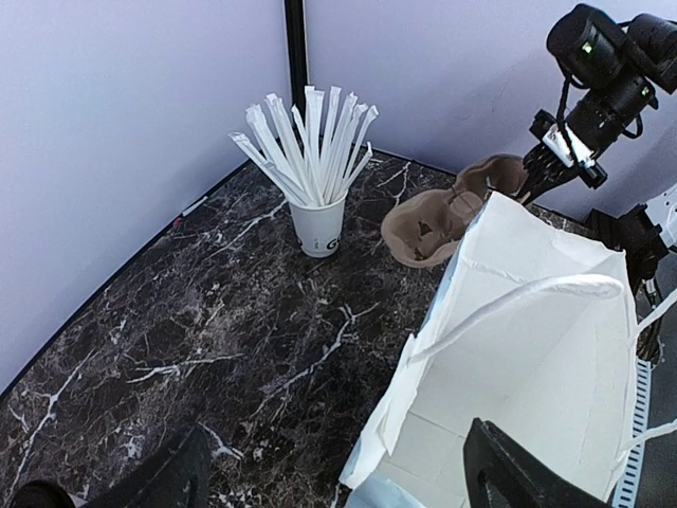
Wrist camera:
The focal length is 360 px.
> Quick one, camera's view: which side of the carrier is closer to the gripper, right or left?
Left
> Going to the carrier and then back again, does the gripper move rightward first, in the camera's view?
Yes
